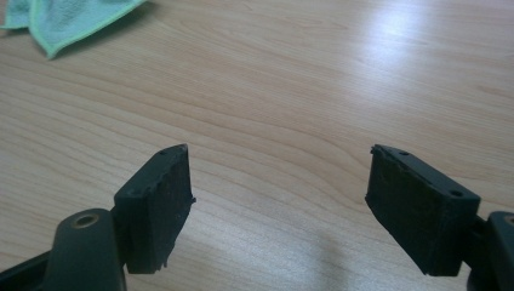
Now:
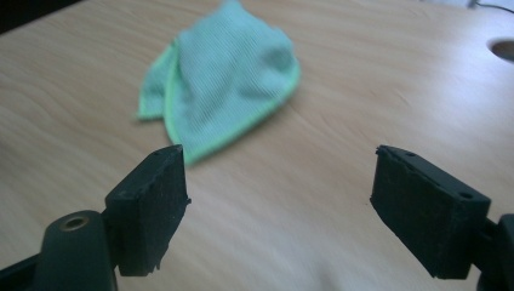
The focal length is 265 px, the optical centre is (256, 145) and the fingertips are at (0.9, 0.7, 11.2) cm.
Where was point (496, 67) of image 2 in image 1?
out of view
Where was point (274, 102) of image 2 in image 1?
[131, 5]
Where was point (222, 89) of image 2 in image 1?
out of view
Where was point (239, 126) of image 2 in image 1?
[100, 23]
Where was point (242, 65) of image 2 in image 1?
out of view
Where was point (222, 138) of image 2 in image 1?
[84, 32]
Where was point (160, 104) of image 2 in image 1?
[26, 18]
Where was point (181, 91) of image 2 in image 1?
[45, 3]
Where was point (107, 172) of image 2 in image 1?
out of view
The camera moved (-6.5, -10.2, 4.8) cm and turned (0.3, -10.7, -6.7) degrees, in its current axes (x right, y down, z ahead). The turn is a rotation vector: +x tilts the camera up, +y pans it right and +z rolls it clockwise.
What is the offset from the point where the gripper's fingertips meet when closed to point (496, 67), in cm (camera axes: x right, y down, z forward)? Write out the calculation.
In image 1: out of view, so can't triangulate
Depth ≈ 24.7 cm
Right of the camera ≈ 22.6 cm
Down from the camera ≈ -7.3 cm
Offset = (right, down, depth) - fingertips = (22.6, -7.3, 24.7) - (0.9, 0.7, 11.2) = (21.7, -8.0, 13.5) cm
Between the fingers? no
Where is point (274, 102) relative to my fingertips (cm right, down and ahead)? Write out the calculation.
In image 1: (131, 5)
Lens distortion: small
With the camera's turn undone = (131, 5) rotated by (-0.3, 10.7, 6.7) degrees = (203, 5)
Disparity in y = 5 - 102 = -97 px
Pixels from centre = 5 - 145 = -140 px
Depth = (focal length * move down - pixels from centre * move ahead) / disparity = (265 * (-10.2) - (-140) * 4.8) / (-97) = (-2703 - (-672)) / (-97) = -2031 / (-97) = 20.9 cm
Right of the camera = (x - centre x) * depth / focal length = (274 - 256) * 20.9 / 265 = 1.4 cm
Down from the camera = (y - centre y) * depth / focal length = (102 - 145) * 20.9 / 265 = -3.4 cm
Offset = (right, down, depth) - fingertips = (1.4, -3.4, 20.9) - (0.9, 0.7, 11.2) = (0.5, -4.1, 9.7) cm
Between the fingers? no
